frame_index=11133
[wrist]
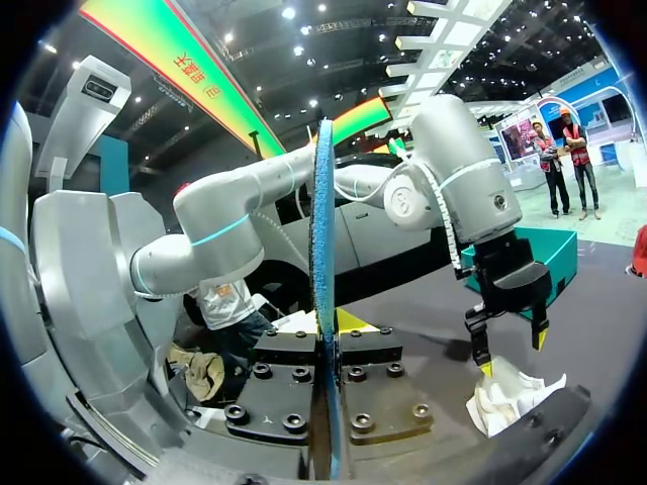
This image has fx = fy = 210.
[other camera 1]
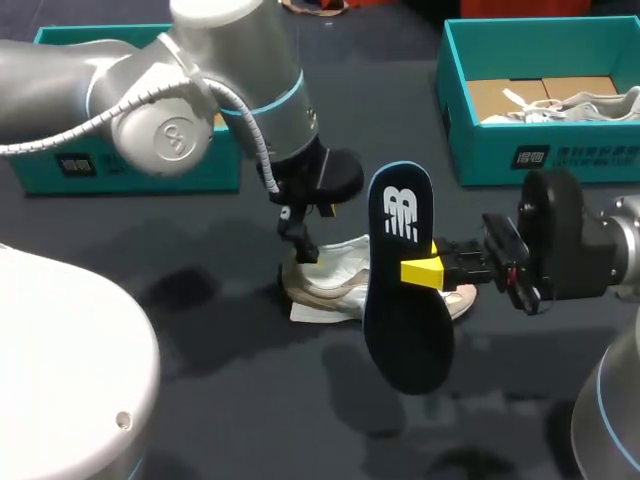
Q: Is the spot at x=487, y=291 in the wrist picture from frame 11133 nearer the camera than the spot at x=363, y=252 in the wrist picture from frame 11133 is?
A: Yes.
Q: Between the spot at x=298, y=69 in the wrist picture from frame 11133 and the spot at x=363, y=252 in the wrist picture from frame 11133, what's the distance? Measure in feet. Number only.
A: 17.4
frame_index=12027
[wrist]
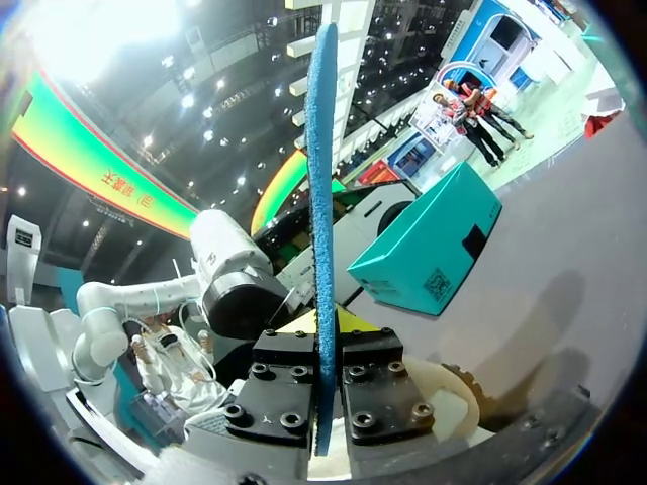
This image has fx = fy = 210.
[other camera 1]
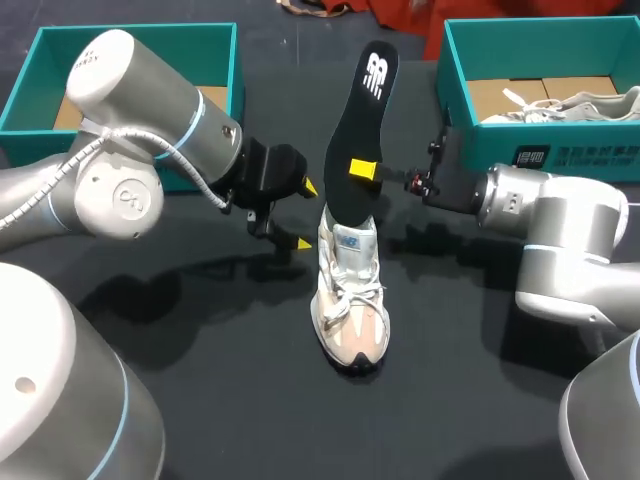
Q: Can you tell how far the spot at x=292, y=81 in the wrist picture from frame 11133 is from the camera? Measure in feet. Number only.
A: 16.4
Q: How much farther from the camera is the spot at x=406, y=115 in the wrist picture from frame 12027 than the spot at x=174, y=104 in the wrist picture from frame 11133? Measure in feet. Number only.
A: 10.6
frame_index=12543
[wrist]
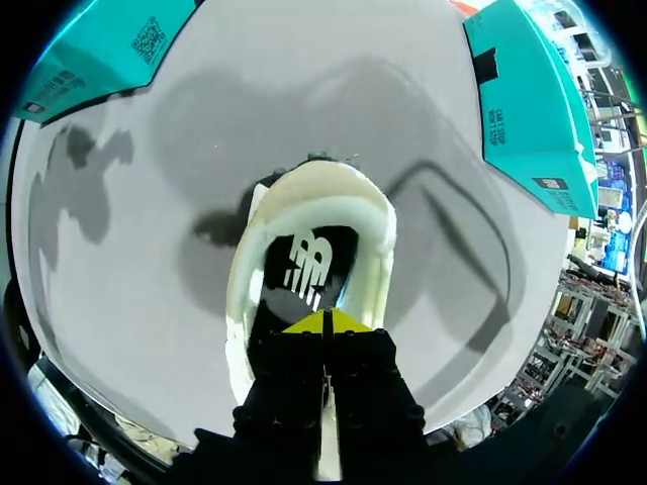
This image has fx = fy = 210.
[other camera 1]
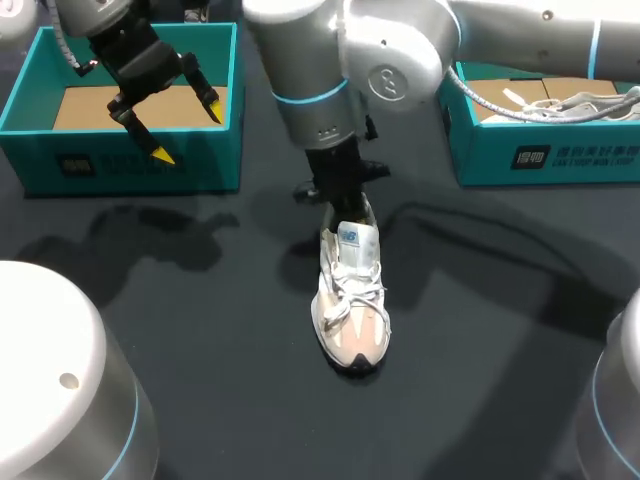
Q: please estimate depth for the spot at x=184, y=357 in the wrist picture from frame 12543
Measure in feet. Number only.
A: 0.6
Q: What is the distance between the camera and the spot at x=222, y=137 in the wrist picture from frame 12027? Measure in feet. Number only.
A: 17.3
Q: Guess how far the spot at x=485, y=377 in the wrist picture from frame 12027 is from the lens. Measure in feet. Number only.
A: 0.4
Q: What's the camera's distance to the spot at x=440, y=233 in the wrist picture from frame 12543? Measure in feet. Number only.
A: 0.7
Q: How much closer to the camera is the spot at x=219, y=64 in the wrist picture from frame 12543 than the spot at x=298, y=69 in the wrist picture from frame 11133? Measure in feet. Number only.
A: 14.7
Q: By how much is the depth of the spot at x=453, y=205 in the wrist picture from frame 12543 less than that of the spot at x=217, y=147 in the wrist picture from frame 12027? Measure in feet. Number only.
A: 16.9
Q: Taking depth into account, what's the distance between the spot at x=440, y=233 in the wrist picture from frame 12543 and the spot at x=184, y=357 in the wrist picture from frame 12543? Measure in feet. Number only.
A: 1.0
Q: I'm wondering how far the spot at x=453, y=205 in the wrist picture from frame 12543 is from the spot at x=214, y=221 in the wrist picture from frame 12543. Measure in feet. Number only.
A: 0.8
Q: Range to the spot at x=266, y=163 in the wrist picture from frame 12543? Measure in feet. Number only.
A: 0.5
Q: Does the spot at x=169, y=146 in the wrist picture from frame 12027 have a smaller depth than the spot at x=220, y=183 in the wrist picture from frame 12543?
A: No.
